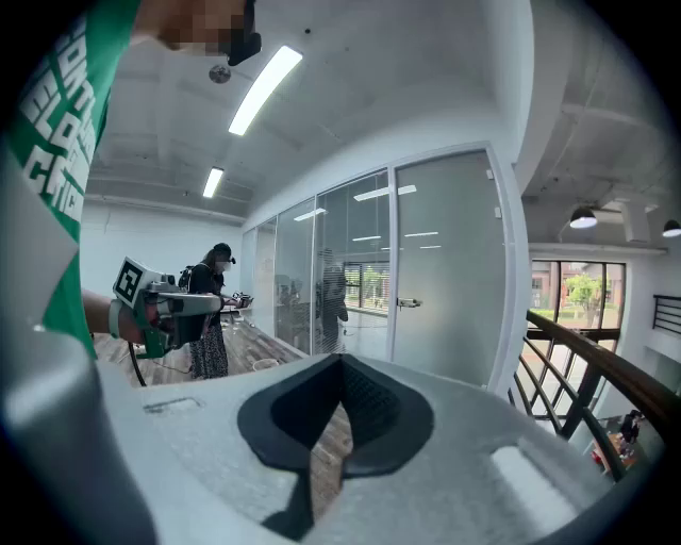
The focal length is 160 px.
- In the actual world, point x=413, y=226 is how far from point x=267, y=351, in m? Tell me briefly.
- Just about 2.4m.
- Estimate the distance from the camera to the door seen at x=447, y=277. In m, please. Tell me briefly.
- Roughly 1.1m from the viewpoint.
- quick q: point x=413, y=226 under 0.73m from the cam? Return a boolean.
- False
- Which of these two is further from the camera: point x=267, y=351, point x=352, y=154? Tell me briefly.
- Point x=267, y=351 is more distant.
